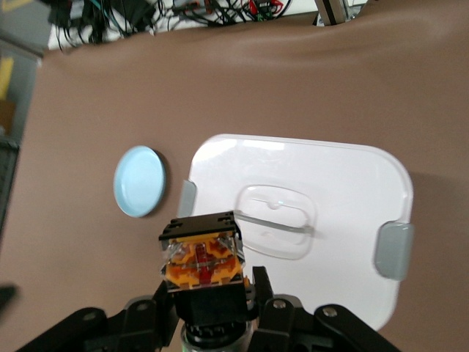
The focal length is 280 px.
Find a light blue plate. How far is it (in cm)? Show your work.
Position in the image: (139, 177)
Edge pixels: (139, 146), (139, 216)
Apparent size = 216 - 146 = 70 px
Actual size ~ 18.3 cm
Distance = focal length * actual size / apparent size = 280 * 18.3 / 70 = 73.2 cm
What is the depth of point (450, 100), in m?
0.441
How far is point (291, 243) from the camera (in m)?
0.382
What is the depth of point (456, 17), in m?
0.449
